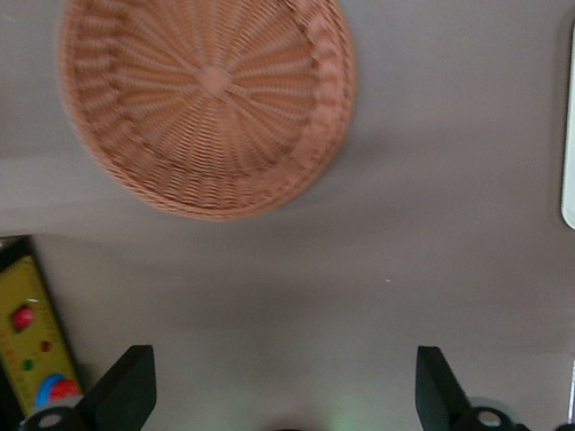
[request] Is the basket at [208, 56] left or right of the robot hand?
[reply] left
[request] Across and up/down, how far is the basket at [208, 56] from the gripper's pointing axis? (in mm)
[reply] 108 mm to the left and 163 mm up
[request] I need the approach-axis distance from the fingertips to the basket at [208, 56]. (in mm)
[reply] around 345 mm
